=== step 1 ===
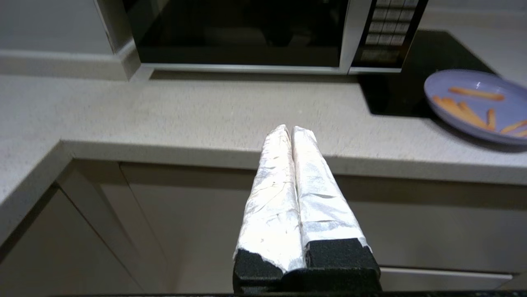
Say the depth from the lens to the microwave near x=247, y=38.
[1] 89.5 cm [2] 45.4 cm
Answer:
[2] 45.4 cm
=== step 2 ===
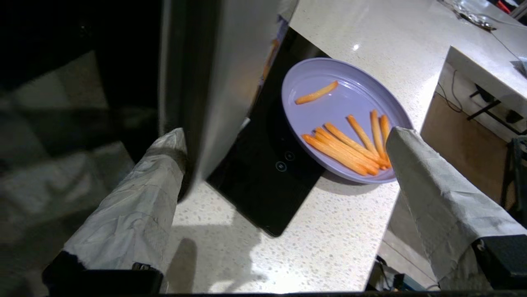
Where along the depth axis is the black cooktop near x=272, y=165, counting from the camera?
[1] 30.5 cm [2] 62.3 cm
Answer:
[1] 30.5 cm
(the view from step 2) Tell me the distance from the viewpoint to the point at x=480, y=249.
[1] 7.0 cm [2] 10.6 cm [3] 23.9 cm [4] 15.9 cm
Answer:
[1] 7.0 cm
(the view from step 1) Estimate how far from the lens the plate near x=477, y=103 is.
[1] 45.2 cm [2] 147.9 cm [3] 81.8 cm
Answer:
[1] 45.2 cm
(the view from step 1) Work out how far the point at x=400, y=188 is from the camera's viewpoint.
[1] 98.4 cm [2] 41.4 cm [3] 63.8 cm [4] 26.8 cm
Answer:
[2] 41.4 cm
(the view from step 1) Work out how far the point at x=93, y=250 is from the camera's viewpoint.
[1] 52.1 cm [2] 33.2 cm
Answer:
[1] 52.1 cm
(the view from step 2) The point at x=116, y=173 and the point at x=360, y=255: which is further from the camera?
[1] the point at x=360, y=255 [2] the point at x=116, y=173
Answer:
[1] the point at x=360, y=255
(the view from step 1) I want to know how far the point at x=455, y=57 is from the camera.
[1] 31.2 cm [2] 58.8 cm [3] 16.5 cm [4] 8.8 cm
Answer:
[2] 58.8 cm
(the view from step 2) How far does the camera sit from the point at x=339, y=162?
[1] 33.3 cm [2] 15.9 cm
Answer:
[1] 33.3 cm
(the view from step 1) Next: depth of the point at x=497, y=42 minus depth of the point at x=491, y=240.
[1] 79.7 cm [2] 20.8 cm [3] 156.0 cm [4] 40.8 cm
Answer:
[2] 20.8 cm
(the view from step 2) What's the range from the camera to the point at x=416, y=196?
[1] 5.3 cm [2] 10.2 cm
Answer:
[2] 10.2 cm
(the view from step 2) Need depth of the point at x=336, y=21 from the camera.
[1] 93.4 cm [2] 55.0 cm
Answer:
[2] 55.0 cm
